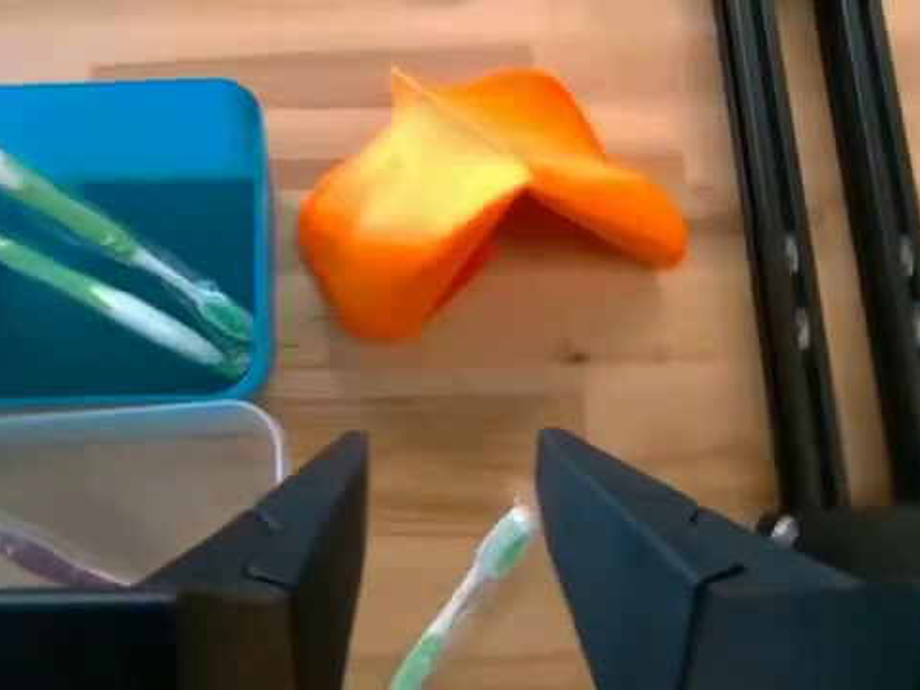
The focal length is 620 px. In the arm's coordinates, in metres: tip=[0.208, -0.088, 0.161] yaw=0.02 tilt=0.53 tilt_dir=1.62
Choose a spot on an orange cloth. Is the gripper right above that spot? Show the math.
Orange cloth: pixel (449, 200)
Spot straight below the gripper: (432, 449)
Offset right in the image ≈ 0.004 m
Offset up in the image ≈ 0.092 m
Image right, in the arm's axes = (cos(yaw), sin(yaw)) = (cos(0.02), sin(0.02)) = (1.000, 0.020)
Image up, in the arm's axes = (-sin(yaw), cos(yaw)) = (-0.020, 1.000)
Move = offset right × image right + offset up × image up = 0.004 × (1.000, 0.020) + 0.092 × (-0.020, 1.000) = (0.002, 0.092) m
Goal = tip + move = (0.208, -0.088) + (0.002, 0.092) = (0.210, 0.004) m
Distance to move = √(0.002² + 0.092²) = 0.092 m
Lined up (within 0.02 m)? 0.092 ≥ 0.02, so no
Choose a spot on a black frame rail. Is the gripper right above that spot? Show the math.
Black frame rail: pixel (886, 271)
Spot straight below the gripper: (432, 449)
Offset right in the image ≈ 0.207 m
Offset up in the image ≈ 0.081 m
Image right, in the arm's axes = (cos(yaw), sin(yaw)) = (cos(0.02), sin(0.02)) = (1.000, 0.020)
Image up, in the arm's axes = (-sin(yaw), cos(yaw)) = (-0.020, 1.000)
Move = offset right × image right + offset up × image up = 0.207 × (1.000, 0.020) + 0.081 × (-0.020, 1.000) = (0.205, 0.085) m
Goal = tip + move = (0.208, -0.088) + (0.205, 0.085) = (0.413, -0.003) m
Distance to move = √(0.205² + 0.085²) = 0.222 m
Lined up (within 0.02 m)? 0.222 ≥ 0.02, so no
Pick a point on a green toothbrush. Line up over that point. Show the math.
Green toothbrush: pixel (466, 598)
Spot straight below the gripper: (432, 449)
Offset right in the image ≈ 0.015 m
Offset up in the image ≈ -0.064 m
Image right, in the arm's axes = (cos(yaw), sin(yaw)) = (cos(0.02), sin(0.02)) = (1.000, 0.020)
Image up, in the arm's axes = (-sin(yaw), cos(yaw)) = (-0.020, 1.000)
Move = offset right × image right + offset up × image up = 0.015 × (1.000, 0.020) + (-0.064) × (-0.020, 1.000) = (0.016, -0.064) m
Goal = tip + move = (0.208, -0.088) + (0.016, -0.064) = (0.224, -0.152) m
Distance to move = √(0.016² + (-0.064)²) = 0.066 m
Already lined up (within 0.02 m)? 0.066 ≥ 0.02, so no
